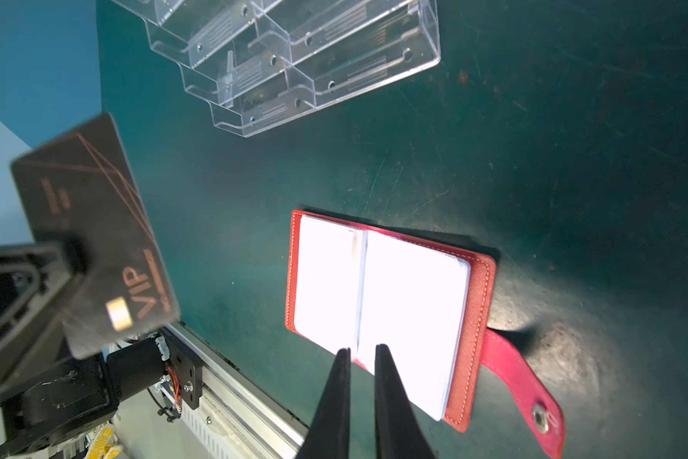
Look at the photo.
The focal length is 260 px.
**Across and up/down, how far is the dark credit card seen at 93,240 from where the TCP is pointing (m)? Format: JSON Positive means right and down.**
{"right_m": -0.103, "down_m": -0.036}

**Give the horizontal offset in the image from the fingertips to the holder seen at 382,303. Report lengths in m. Format: JSON Positive means right.**
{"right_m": 0.021}

**how far forward must the claw go to be level with the holder seen at 382,303
Report lengths in m. Format: JSON**
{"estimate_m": 0.079}

**What is the depth value of the dark credit card seen at 93,240 (m)? Format: JSON**
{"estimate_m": 0.103}

